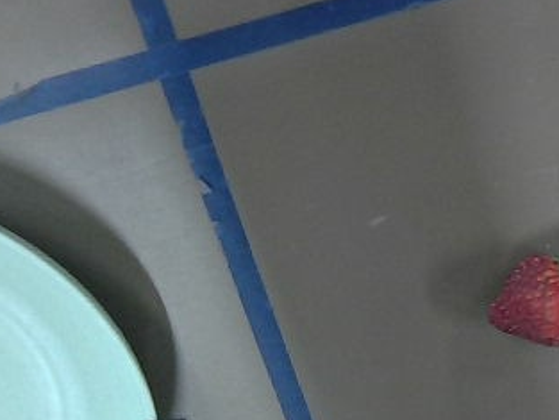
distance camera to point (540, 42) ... 26.4 cm
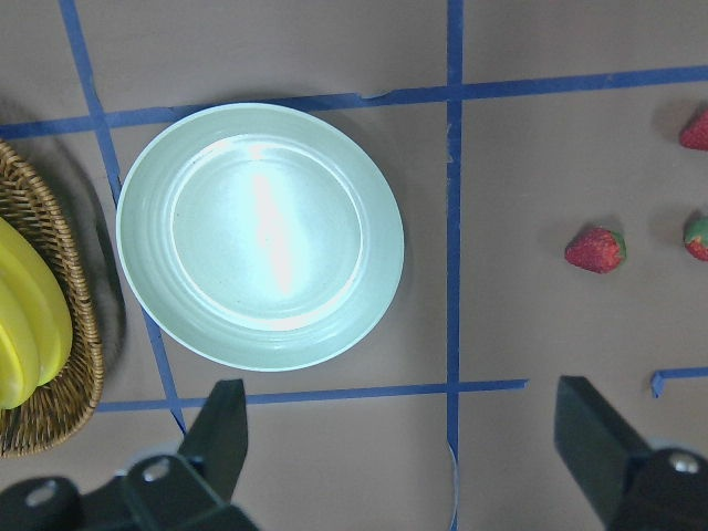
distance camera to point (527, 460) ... 46.4 cm
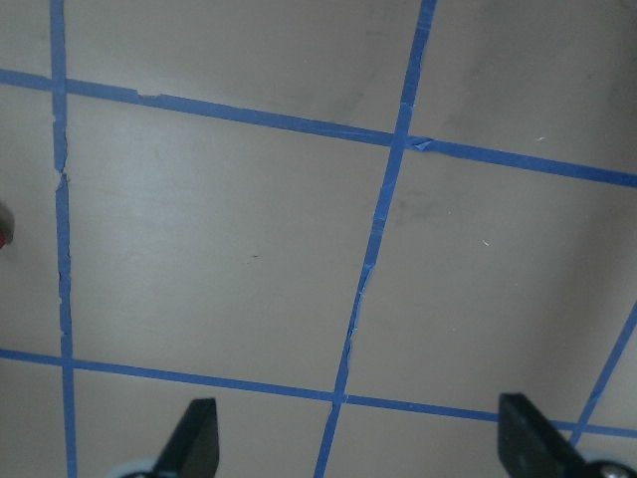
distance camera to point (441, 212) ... 35.8 cm
